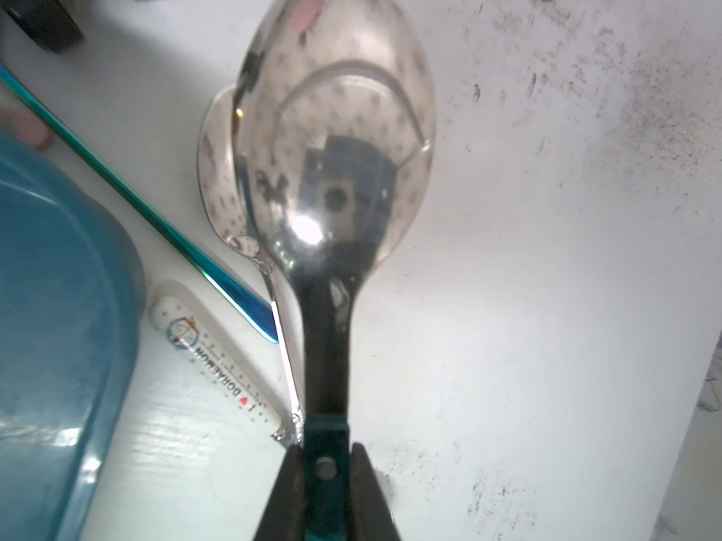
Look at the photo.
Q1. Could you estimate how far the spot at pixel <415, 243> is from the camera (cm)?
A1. 19.3

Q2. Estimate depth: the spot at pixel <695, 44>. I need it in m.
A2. 0.277

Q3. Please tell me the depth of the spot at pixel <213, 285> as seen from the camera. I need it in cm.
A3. 14.6

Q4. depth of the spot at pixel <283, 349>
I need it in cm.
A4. 16.4

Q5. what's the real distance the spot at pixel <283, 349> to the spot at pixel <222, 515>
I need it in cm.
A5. 8.8

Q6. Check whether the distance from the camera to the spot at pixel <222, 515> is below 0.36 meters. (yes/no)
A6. Yes

